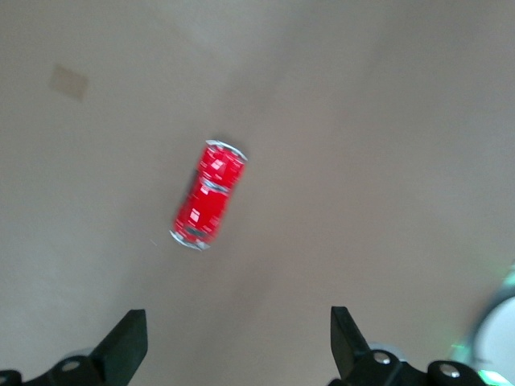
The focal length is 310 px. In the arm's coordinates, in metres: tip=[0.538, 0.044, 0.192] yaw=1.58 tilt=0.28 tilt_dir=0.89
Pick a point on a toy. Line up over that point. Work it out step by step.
Toy: at (208, 195)
Spot straight below the gripper: (214, 214)
Offset right in the picture ≈ -0.005 m
Offset up in the picture ≈ 0.021 m
Picture right, in the arm's axes = (cos(yaw), sin(yaw)) = (cos(1.58), sin(1.58)) = (-0.009, 1.000)
Picture up, in the arm's axes = (-sin(yaw), cos(yaw)) = (-1.000, -0.009)
Move = offset right · picture right + offset up · picture up = -0.005 · (-0.009, 1.000) + 0.021 · (-1.000, -0.009) = (-0.021, -0.005) m
Target = tip + move = (0.538, 0.044) + (-0.021, -0.005) = (0.517, 0.039) m
Length of the move = √((-0.021)² + (-0.005)²) = 0.022 m
Lined up before moving (within 0.02 m)? 0.022 ≥ 0.02, so no
